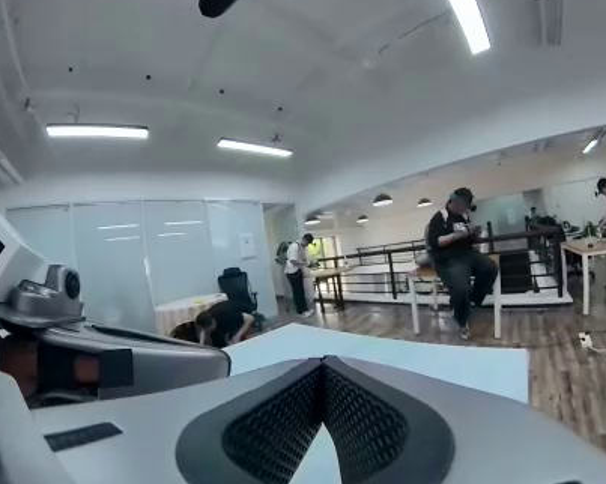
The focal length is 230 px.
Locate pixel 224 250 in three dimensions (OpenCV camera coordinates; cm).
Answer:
(-130.7, 13.6, 374.6)

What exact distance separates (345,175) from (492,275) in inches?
116.26

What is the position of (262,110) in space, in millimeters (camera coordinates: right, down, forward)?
(-673, -2061, 3304)

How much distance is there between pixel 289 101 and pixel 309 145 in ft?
4.507

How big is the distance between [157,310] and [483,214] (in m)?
7.154

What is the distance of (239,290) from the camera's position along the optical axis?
3.576 meters

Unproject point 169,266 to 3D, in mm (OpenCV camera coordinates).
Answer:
(-1978, 357, 3155)

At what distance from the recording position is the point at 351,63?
8.258ft

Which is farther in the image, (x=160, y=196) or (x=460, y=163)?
(x=160, y=196)

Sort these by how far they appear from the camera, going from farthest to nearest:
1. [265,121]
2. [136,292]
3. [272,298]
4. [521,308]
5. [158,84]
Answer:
[272,298] > [265,121] > [136,292] > [158,84] > [521,308]

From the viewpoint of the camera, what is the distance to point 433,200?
18.280 feet

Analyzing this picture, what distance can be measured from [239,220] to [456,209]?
3341mm

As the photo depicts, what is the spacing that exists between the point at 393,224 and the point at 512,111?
469.5 cm

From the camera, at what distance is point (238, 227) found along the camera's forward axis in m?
3.957

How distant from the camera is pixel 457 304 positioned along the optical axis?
1.722 metres

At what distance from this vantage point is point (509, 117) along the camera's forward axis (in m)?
1.928

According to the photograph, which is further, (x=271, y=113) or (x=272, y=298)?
(x=272, y=298)

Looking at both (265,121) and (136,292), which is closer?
(136,292)

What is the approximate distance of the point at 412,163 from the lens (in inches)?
117.90

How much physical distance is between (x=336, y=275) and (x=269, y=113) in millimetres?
2870

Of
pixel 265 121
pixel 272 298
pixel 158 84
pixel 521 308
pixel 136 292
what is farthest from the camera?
pixel 272 298

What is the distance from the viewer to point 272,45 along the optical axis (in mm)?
2169

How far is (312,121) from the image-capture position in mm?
3808
